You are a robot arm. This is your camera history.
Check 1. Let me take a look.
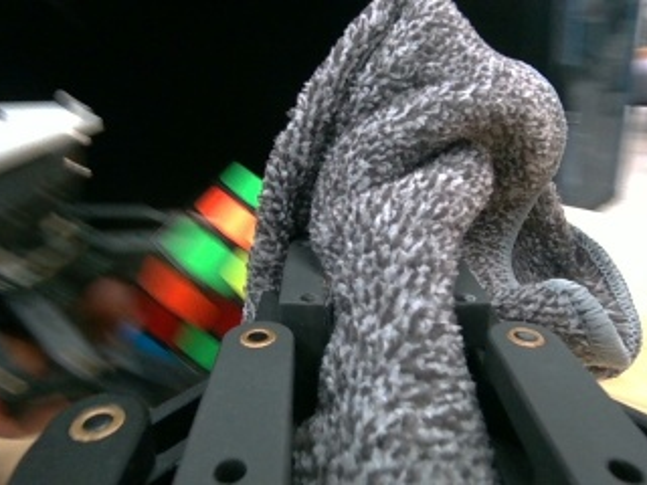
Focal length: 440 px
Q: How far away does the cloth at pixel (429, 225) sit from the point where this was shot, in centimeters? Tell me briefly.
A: 8 centimetres.
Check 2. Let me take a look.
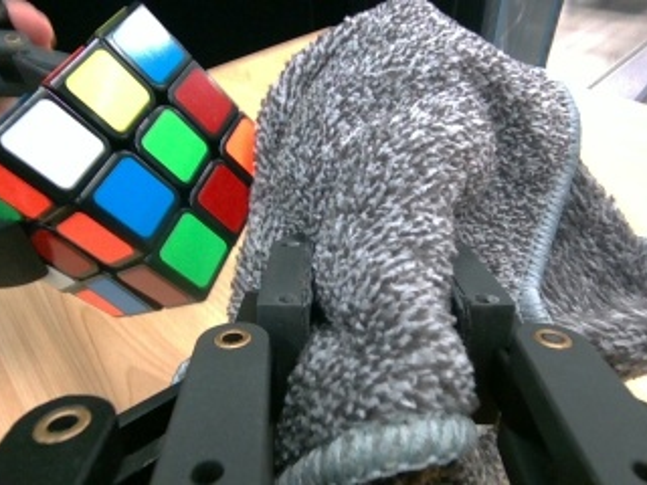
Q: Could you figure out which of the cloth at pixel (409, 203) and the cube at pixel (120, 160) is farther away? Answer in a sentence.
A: The cube is further away.
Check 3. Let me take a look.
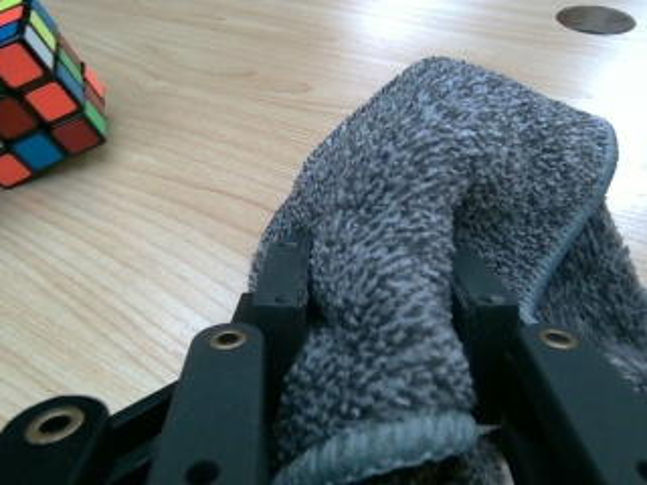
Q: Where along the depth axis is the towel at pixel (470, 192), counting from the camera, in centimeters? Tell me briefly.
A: Maybe 9 centimetres.
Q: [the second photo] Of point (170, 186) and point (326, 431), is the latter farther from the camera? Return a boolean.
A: False
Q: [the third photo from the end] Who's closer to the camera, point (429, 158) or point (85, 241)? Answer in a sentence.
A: The nearer one is point (429, 158).
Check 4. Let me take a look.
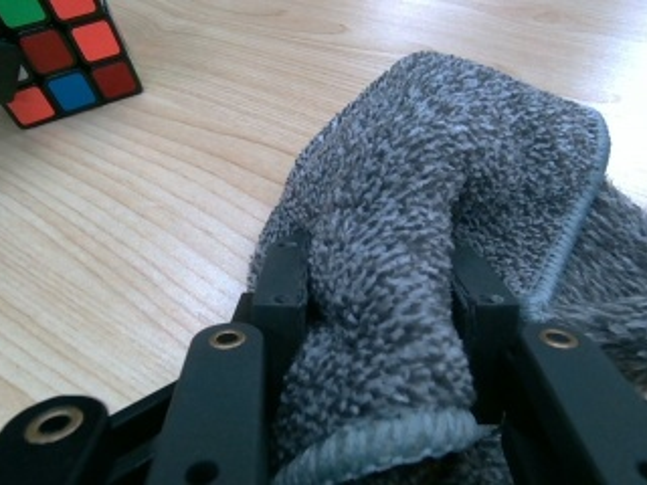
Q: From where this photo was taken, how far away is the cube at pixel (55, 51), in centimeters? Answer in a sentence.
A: It's 18 centimetres away.
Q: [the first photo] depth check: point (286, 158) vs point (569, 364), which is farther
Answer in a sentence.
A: Point (286, 158) is the more distant one.
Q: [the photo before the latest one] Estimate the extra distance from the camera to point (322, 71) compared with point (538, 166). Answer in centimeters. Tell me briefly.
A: 18 centimetres farther.
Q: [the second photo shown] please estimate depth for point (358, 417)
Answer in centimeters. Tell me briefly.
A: Close to 6 centimetres.
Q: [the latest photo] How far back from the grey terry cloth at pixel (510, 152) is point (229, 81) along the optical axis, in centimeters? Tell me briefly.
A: Roughly 11 centimetres farther from the camera.
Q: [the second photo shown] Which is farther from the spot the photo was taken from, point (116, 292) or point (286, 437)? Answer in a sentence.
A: Point (116, 292) lies farther out.
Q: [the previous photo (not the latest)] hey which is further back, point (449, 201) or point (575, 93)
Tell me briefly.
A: Point (575, 93), by depth.
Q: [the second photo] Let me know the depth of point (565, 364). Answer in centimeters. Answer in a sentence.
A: It's 6 centimetres away.
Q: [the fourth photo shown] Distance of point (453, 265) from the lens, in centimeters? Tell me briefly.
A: Estimated at 8 centimetres.
